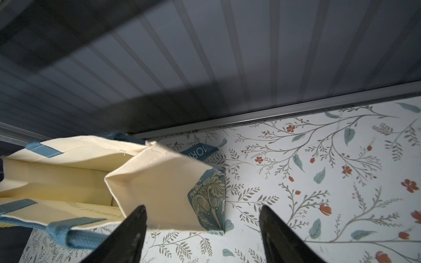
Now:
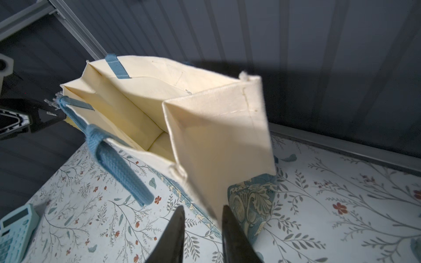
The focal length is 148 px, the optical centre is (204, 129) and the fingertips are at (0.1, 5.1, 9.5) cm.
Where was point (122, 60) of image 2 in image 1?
[47, 144]
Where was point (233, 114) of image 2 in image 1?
[156, 159]
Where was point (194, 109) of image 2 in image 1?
[129, 171]
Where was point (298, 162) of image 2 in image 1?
[228, 142]
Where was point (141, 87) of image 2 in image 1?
[78, 154]
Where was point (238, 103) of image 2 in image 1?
[154, 154]
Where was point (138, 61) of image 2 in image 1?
[66, 140]
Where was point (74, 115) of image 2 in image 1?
[21, 222]
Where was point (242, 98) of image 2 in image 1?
[154, 152]
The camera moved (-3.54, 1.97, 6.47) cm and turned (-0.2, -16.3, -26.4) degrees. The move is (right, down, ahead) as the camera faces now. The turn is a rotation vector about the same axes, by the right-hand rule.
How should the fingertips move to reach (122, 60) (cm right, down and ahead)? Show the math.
Same point in image 1: (47, 144)
Lens distortion: small, but non-square pixels can throw off triangulation
Depth by eye ≈ 22.2 cm
Right of the camera ≈ -12.3 cm
Down from the camera ≈ -9.6 cm
From the fingertips = (right, down, depth) - fingertips = (-12.3, -9.6, 22.2) - (0.1, 5.1, 9.5) = (-12.4, -14.7, 12.7) cm
Would closing now pinch that exact spot? no
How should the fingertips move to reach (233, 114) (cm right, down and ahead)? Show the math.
Same point in image 1: (156, 159)
Lens distortion: small
Corrected for the turn = (156, 159) rotated by (0.2, 16.3, 26.4) degrees = (191, 143)
Disparity in x = 191 - 233 = -42 px
Pixels from centre = 191 - 204 = -13 px
Depth = (focal length · move right - pixels from centre · move ahead) / disparity = (148 · (-3.54) - (-13) · 6.47) / (-42) = (-523.92 - (-84.11)) / (-42) = -439.81 / (-42) = 10.5 cm
Right of the camera = (x - centre x) · depth / focal length = (233 - 204) · 10.5 / 148 = 2.1 cm
Down from the camera = (y - centre y) · depth / focal length = (114 - 129) · 10.5 / 148 = -1.1 cm
From the fingertips = (right, down, depth) - fingertips = (2.1, -1.1, 10.5) - (0.1, 5.1, 9.5) = (2.0, -6.2, 1.0) cm
Would closing now pinch that exact spot? no
